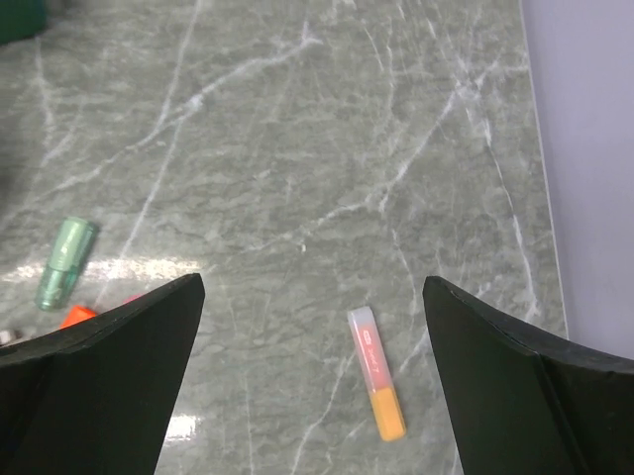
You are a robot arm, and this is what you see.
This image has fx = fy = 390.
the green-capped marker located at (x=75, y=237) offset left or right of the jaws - left: 8.6 in
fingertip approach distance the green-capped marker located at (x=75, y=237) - 5.4 in
